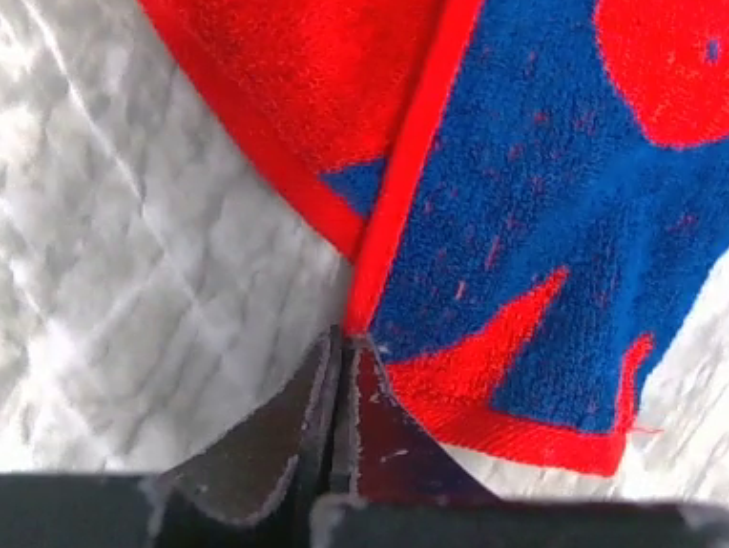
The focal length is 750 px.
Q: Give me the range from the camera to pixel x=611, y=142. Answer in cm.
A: 15.6
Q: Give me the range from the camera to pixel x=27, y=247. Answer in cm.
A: 12.6
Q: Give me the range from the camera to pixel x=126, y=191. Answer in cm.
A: 12.9
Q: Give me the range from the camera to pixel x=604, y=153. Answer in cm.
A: 15.6
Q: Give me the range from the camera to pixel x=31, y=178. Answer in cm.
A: 12.3
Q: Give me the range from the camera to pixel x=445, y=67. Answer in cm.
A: 14.2
